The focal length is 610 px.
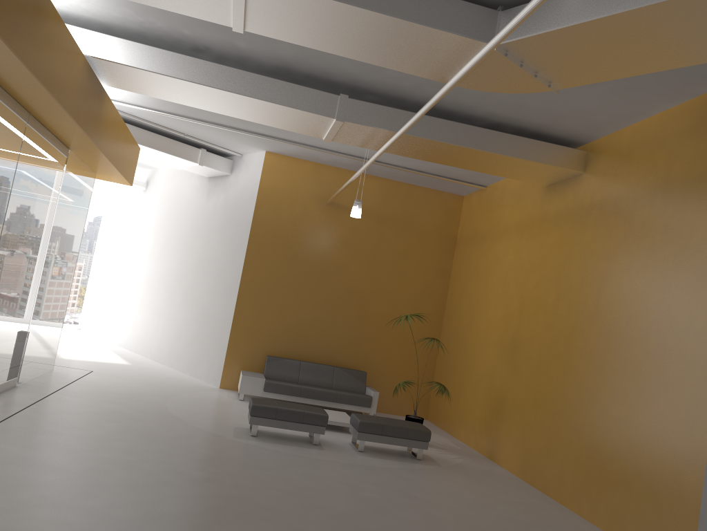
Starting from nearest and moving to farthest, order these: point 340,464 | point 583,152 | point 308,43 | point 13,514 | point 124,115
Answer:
1. point 13,514
2. point 308,43
3. point 340,464
4. point 583,152
5. point 124,115

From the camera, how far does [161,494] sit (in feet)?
16.4

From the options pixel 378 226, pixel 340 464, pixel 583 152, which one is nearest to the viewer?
pixel 340 464

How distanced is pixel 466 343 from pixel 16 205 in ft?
23.8

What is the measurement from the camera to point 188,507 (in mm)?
4818

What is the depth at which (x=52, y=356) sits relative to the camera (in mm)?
9718

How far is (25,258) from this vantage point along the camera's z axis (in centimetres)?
762

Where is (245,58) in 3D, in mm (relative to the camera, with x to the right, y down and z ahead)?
(-1290, -2468, 7307)

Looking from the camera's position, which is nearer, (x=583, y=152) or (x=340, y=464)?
(x=340, y=464)

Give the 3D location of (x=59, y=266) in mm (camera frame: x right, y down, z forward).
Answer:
(-4371, 15, 9089)

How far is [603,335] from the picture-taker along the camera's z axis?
696 cm

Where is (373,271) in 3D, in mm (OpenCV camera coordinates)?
(396, 114, 11899)

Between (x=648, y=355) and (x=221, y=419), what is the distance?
5458 mm

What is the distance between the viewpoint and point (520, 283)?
9.20 meters

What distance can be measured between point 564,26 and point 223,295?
337 inches

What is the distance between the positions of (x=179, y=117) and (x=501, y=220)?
566cm

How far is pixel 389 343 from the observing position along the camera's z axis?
11.9 m

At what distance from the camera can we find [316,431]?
7889 millimetres

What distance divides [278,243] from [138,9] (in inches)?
221

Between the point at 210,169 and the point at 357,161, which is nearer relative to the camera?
the point at 357,161

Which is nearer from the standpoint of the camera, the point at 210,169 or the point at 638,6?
the point at 638,6

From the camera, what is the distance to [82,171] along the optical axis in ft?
30.6

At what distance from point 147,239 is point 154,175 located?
1.68 meters
